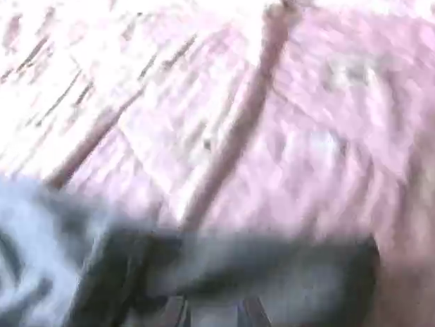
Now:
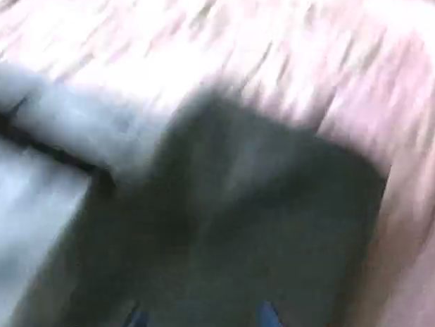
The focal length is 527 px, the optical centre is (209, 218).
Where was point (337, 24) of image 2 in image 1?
[157, 28]
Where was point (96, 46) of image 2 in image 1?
out of view
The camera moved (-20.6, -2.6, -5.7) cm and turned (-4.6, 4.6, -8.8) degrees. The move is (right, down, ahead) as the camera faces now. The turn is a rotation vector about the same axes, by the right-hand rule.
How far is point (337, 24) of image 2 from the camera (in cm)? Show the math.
Same point in image 1: (157, 28)
Lens distortion: too large to triangulate
Depth by eye ≈ 55.7 cm
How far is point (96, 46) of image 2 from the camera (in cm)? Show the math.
Same point in image 1: out of view, so can't triangulate
Depth by eye ≈ 58.1 cm
